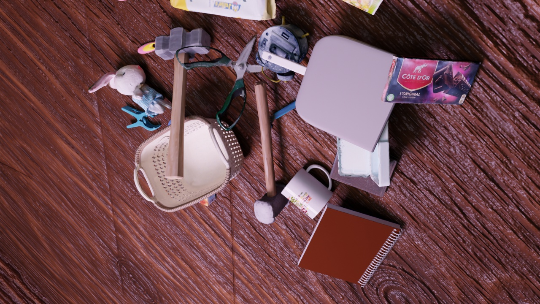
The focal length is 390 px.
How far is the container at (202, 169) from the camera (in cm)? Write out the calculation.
Opposite edges: (136, 188), (236, 136)
Actual size ≈ 26.3 cm
Apparent size = √((236 - 136)² + (188 - 136)²) = 113 px
Depth = focal length × actual size / apparent size = 390 × 26.3 / 113 = 90.8 cm
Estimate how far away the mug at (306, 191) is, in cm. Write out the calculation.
Opposite edges: (326, 170), (296, 206)
Actual size ≈ 10.4 cm
Apparent size = √((326 - 296)² + (206 - 170)²) = 47 px
Depth = focal length × actual size / apparent size = 390 × 10.4 / 47 = 86.3 cm
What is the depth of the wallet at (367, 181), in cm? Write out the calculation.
Opposite edges: (335, 157), (391, 175)
Actual size ≈ 12.1 cm
Apparent size = √((391 - 335)² + (175 - 157)²) = 59 px
Depth = focal length × actual size / apparent size = 390 × 12.1 / 59 = 80.0 cm
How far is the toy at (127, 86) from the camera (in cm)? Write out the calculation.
Opposite edges: (98, 79), (171, 108)
Actual size ≈ 19.7 cm
Apparent size = √((171 - 98)² + (108 - 79)²) = 79 px
Depth = focal length × actual size / apparent size = 390 × 19.7 / 79 = 97.3 cm
